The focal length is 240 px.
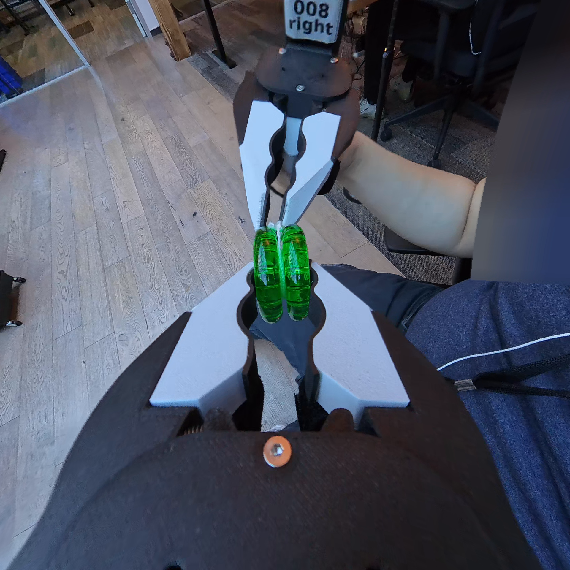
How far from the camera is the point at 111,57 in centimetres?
333.4

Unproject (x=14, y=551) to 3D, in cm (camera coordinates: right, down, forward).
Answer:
(-97.0, 95.7, 85.8)

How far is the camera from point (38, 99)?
121.76 inches

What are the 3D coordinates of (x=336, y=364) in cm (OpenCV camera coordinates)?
(1.6, 2.4, 7.3)

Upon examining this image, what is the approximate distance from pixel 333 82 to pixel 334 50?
1.37 inches

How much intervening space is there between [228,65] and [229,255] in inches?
94.94

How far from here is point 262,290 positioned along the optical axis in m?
0.12

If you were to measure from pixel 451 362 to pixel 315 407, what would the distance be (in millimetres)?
137

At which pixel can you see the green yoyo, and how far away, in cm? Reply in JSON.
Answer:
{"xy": [281, 273], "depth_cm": 12.0}

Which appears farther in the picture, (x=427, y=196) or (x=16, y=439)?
(x=16, y=439)

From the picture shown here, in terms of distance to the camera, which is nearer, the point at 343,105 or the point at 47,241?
the point at 343,105

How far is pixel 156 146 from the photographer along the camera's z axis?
1.98m

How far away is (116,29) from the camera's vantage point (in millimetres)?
4012

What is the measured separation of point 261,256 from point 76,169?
279.3 cm

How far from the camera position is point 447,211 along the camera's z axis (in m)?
0.31

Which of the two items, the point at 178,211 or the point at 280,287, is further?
the point at 178,211

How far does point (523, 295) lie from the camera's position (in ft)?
0.65

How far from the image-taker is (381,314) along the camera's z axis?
0.09 meters
